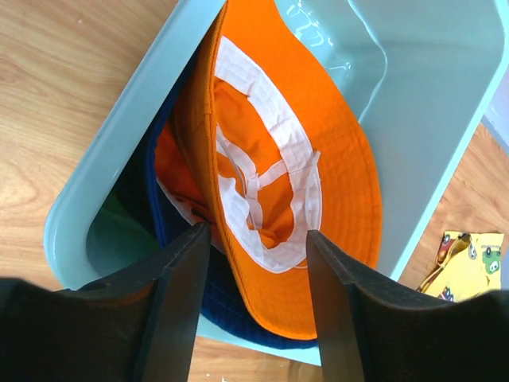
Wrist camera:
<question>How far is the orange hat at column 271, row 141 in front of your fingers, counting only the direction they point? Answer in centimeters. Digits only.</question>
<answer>14.9</answer>
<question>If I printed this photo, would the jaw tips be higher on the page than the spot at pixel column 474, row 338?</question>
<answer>yes</answer>
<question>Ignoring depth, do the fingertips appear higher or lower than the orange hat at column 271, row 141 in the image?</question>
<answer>lower</answer>
